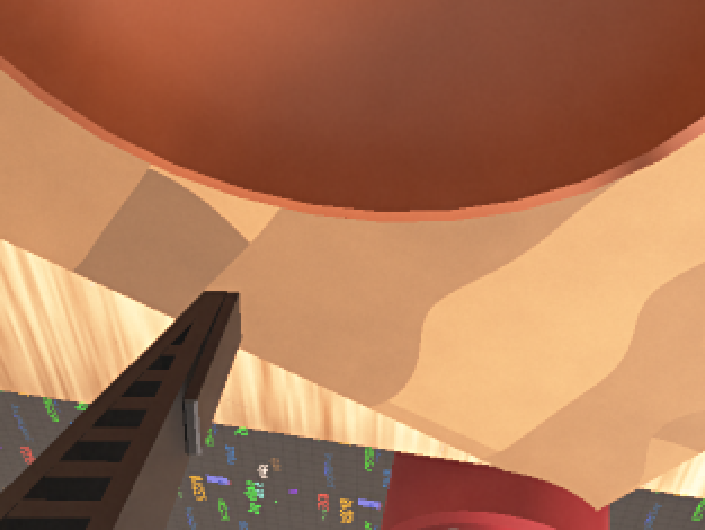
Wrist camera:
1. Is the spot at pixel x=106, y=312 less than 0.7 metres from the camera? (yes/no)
yes
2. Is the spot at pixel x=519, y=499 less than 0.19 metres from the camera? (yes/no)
no
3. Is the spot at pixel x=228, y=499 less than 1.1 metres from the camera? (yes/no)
no
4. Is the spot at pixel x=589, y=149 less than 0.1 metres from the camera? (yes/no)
no
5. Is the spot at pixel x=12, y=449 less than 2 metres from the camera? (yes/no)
no
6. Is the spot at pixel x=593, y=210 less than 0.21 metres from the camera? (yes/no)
no
